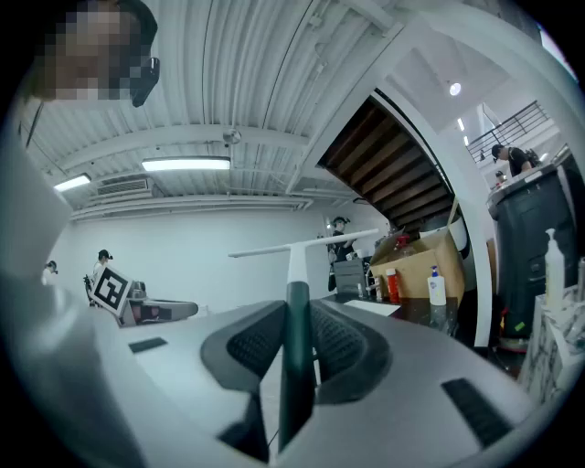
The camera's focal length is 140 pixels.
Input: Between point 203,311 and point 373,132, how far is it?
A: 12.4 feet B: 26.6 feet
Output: A
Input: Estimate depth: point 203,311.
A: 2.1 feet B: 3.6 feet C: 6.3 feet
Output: C
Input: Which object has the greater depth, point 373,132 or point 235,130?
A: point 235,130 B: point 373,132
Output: B
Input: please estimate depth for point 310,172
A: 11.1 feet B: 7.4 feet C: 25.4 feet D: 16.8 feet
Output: B
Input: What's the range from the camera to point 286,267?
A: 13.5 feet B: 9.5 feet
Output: B
